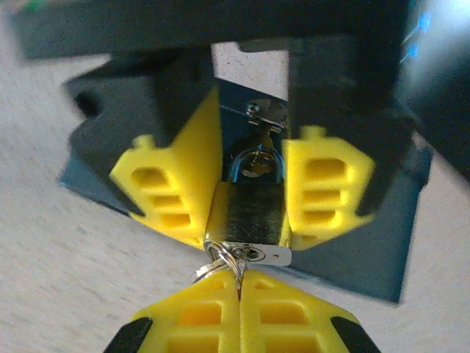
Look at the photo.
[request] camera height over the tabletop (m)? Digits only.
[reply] 0.248
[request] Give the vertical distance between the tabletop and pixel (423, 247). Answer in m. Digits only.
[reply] 0.000
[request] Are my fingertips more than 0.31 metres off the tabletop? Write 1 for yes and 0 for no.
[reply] 0
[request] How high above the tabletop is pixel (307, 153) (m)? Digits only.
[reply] 0.208
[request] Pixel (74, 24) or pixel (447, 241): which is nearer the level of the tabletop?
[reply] pixel (447, 241)
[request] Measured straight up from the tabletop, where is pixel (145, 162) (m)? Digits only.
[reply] 0.190
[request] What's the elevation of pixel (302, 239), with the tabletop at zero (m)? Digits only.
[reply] 0.168
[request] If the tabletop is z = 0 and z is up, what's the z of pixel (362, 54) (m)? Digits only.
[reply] 0.230
